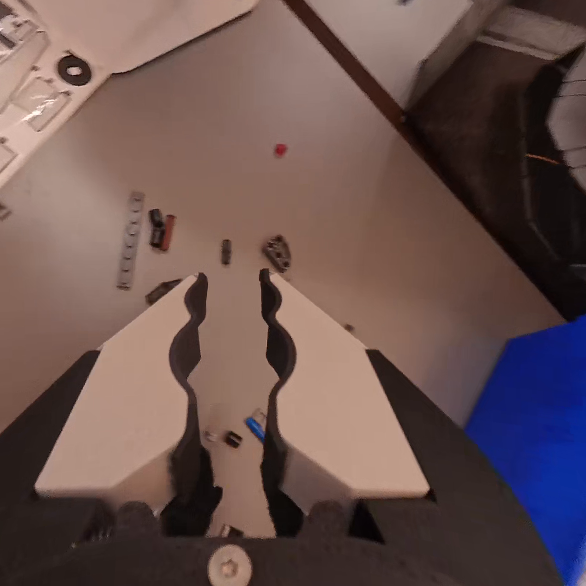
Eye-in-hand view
Out of pixel (184, 110) and pixel (480, 457), closest to the camera is pixel (480, 457).
From the viewpoint of this photo, pixel (141, 105) is 0.25 m away.
Of pixel (334, 457) and pixel (322, 145), the camera is closer to pixel (334, 457).
Seen from the camera, pixel (485, 123) lies at a depth of 0.29 m.
Pixel (129, 87) has a depth from the camera of 0.25 m.
A string stretched from pixel (485, 123) to pixel (129, 87) would measure 0.25 m.
